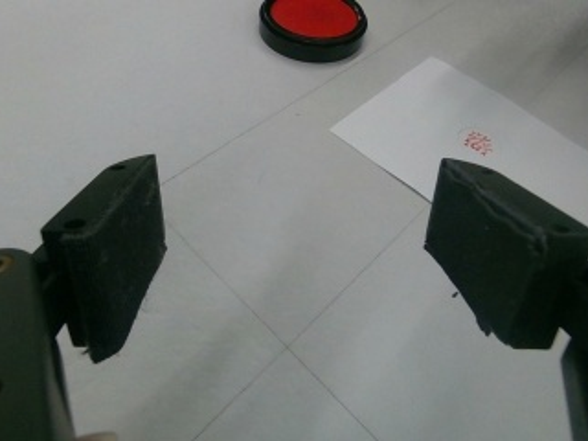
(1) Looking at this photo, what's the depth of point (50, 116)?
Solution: about 7.8 in
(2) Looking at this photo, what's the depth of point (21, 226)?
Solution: about 6.3 in
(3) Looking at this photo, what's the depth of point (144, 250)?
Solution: about 3.6 in
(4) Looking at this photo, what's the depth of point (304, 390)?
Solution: about 5.5 in
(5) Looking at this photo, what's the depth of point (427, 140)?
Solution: about 8.6 in
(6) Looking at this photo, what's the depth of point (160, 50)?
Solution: about 9.3 in
